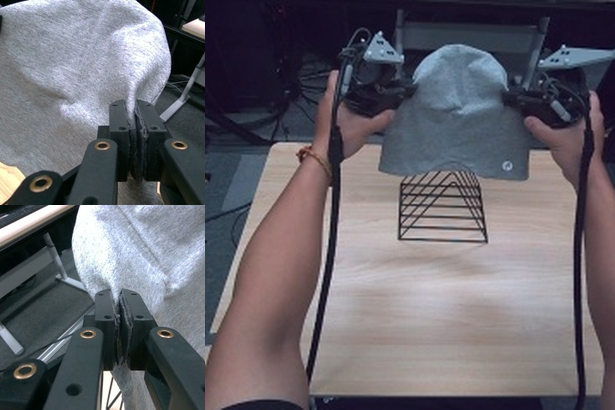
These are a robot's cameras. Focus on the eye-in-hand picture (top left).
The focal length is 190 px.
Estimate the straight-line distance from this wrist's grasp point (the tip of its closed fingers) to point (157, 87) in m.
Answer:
0.041

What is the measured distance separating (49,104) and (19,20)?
8.0 cm

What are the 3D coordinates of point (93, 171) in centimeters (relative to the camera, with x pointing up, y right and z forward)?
(-2.1, -0.3, 5.7)

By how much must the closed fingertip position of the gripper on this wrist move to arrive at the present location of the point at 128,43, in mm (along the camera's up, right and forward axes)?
(51, 4, 27)

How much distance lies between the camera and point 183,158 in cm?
6.0

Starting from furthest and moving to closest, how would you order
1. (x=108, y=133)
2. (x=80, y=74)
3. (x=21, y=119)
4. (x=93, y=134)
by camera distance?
(x=21, y=119), (x=80, y=74), (x=93, y=134), (x=108, y=133)

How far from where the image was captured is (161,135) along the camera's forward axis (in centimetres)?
7.6

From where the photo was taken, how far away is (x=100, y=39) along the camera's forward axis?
0.161 meters

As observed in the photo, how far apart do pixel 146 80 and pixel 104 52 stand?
0.156ft

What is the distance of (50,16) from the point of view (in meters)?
0.169

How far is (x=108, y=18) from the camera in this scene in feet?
0.521

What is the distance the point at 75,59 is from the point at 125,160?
11.6 centimetres

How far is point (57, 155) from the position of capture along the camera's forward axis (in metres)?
0.174

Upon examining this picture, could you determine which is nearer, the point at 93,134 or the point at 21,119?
the point at 93,134

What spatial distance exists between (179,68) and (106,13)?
1949 mm

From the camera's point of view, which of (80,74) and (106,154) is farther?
(80,74)

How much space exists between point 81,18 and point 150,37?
0.065 m

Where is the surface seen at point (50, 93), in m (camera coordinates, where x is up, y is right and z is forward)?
(0.008, -0.048, 0.176)

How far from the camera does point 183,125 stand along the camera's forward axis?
4.774 ft

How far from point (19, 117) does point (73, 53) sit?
0.089m

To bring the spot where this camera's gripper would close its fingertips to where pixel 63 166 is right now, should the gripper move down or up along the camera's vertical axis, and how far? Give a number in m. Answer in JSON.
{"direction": "down", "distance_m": 0.051}

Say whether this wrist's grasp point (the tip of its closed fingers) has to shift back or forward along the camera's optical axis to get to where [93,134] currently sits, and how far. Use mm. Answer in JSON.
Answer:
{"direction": "forward", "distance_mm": 26}

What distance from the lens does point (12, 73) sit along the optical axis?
0.187 metres

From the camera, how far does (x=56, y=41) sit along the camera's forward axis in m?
0.172

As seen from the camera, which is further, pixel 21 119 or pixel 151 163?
pixel 21 119

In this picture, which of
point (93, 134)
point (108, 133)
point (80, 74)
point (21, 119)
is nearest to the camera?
point (108, 133)

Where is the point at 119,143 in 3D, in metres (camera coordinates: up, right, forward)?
(-0.017, 0.007, 0.077)
